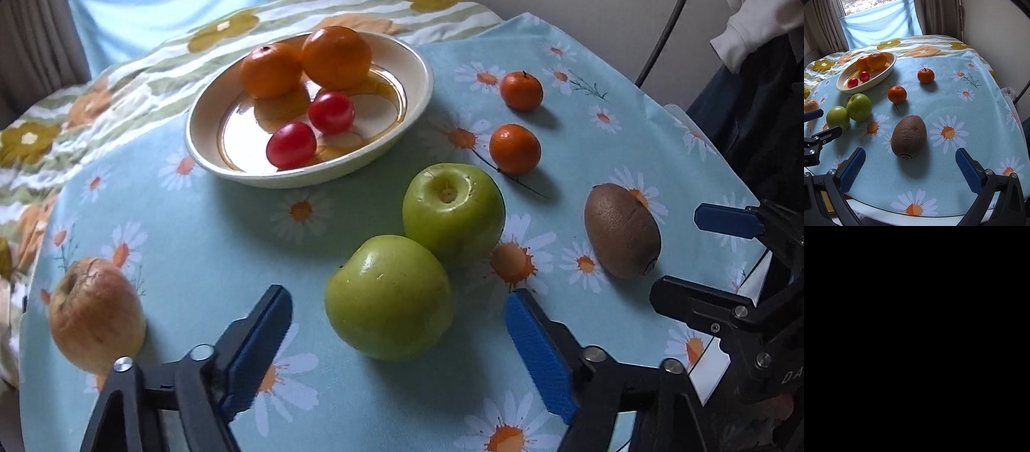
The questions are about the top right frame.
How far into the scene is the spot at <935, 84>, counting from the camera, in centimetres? 23.5
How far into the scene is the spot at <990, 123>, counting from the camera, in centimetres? 16.5
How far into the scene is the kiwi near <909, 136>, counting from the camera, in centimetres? 13.0
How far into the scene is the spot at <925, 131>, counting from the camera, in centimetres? 14.5
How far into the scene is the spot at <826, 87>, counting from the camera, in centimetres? 31.8
